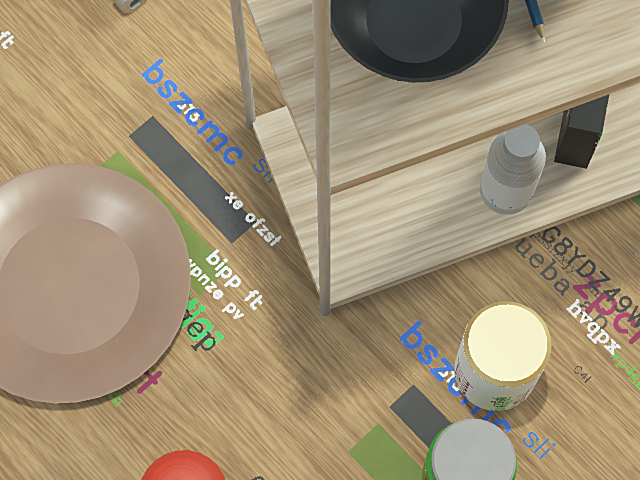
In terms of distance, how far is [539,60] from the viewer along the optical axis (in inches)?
46.07

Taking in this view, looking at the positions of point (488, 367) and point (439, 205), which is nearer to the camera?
point (488, 367)

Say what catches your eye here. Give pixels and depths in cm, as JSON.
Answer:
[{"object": "plate", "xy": [85, 282], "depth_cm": 146.7}, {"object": "can", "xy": [502, 355], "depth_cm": 133.5}]

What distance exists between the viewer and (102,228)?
1482 mm

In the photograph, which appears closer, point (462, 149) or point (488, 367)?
point (488, 367)

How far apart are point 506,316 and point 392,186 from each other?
0.20 m

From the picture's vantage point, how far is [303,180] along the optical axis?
1.48 meters

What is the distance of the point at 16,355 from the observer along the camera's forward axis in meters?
1.44

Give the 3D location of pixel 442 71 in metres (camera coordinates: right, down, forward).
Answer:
(0.088, -0.121, 1.145)

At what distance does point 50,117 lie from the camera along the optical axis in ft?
4.99

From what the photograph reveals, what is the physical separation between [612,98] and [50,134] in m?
0.53

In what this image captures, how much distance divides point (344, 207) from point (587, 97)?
359 millimetres

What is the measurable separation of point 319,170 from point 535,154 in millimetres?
334

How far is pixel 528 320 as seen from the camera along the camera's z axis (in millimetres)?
1344

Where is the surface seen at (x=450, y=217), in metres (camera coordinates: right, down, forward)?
(0.120, -0.021, 1.470)

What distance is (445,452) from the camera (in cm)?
132.3

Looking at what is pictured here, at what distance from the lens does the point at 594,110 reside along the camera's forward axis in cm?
140.5

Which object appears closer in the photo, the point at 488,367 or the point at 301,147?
the point at 488,367
